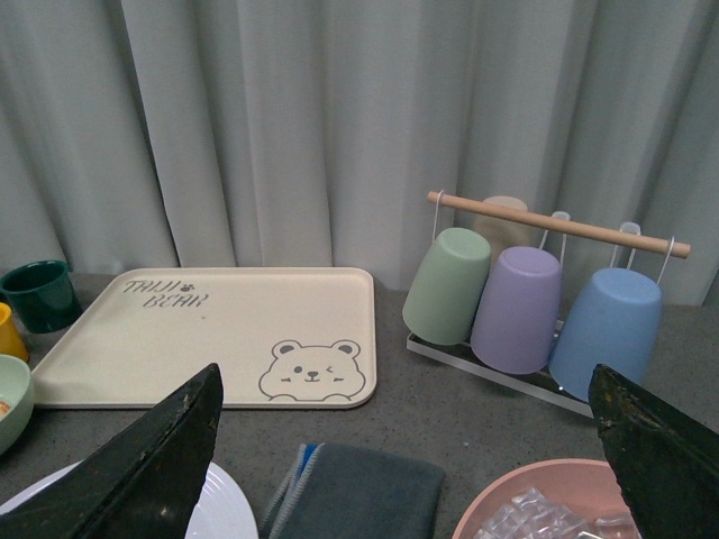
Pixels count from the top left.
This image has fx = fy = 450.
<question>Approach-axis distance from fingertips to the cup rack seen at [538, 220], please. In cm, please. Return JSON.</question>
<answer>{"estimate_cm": 37.4}</answer>
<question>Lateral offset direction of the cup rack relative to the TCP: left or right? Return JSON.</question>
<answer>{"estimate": "right"}</answer>
